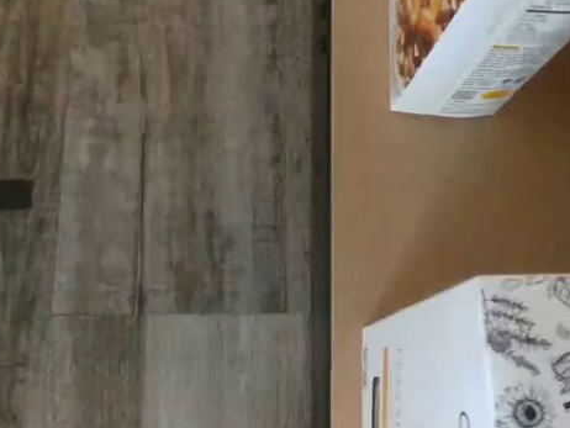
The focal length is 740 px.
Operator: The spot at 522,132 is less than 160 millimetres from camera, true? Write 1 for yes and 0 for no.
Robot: 0
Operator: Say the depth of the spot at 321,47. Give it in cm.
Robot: 48.7 centimetres
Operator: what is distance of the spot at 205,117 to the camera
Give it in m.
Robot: 0.468 metres
